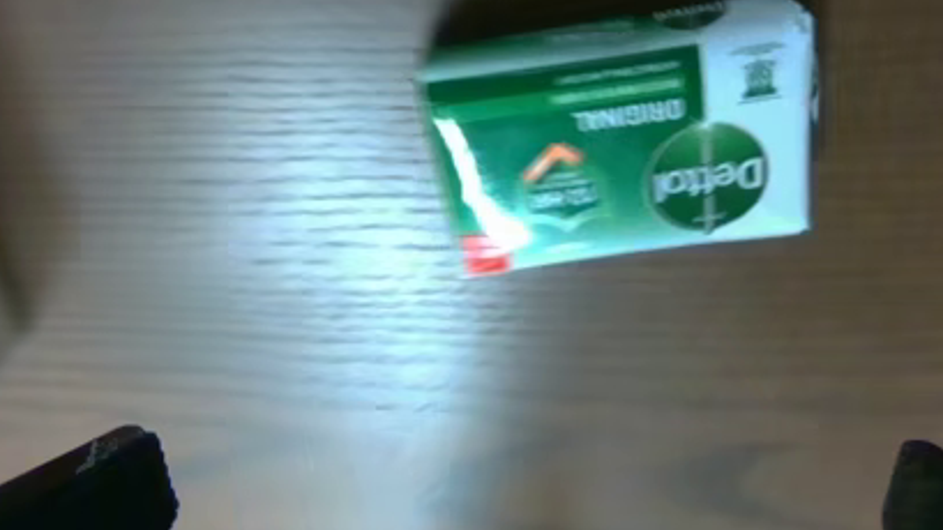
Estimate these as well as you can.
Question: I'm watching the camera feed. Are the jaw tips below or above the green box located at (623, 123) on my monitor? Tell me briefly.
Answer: In the shot, the jaw tips are below the green box located at (623, 123).

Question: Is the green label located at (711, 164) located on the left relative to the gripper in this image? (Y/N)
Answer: N.

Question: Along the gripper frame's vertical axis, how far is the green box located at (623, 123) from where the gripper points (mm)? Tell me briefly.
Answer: That's 22 millimeters up, gripper frame.

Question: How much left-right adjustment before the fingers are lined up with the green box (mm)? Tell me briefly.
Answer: From here, 24 millimeters to the right.

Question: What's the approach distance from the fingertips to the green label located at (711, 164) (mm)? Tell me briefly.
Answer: I'd say 92 millimeters.

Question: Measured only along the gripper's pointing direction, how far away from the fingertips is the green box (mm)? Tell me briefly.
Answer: Looks like 90 millimeters.

